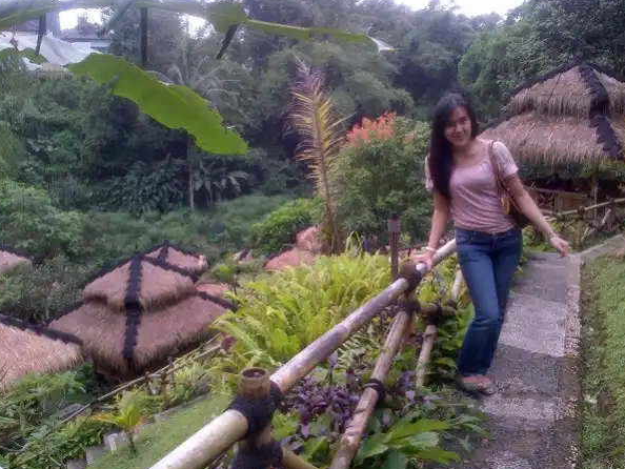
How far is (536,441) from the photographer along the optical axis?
2.01m

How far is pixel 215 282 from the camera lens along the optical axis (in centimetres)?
1276

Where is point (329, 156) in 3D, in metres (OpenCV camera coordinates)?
(0.23, -1.05, 7.76)

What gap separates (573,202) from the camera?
7.37 meters

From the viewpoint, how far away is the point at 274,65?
2090 cm

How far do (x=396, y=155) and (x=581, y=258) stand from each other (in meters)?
3.46

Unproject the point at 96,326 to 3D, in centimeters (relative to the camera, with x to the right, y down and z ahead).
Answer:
(-340, 145, 901)

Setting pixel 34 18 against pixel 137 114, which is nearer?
pixel 34 18

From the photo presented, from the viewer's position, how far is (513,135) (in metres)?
7.01

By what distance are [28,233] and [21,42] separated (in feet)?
38.0

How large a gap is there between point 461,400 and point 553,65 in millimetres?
2830

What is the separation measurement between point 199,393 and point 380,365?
2.77 meters

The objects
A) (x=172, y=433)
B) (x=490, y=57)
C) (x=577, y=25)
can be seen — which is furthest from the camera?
(x=490, y=57)

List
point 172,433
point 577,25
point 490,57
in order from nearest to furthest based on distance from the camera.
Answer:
point 172,433, point 577,25, point 490,57

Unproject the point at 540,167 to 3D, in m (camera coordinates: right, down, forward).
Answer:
(2.86, -0.84, 7.30)

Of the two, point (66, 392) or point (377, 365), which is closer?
point (377, 365)

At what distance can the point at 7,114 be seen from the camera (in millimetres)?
15987

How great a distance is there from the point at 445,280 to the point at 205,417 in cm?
197

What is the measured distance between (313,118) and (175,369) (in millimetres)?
3507

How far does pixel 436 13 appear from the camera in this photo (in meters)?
22.1

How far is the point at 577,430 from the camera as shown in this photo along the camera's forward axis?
2.03 meters

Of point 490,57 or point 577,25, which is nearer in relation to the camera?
point 577,25

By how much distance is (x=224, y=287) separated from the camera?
11139 millimetres
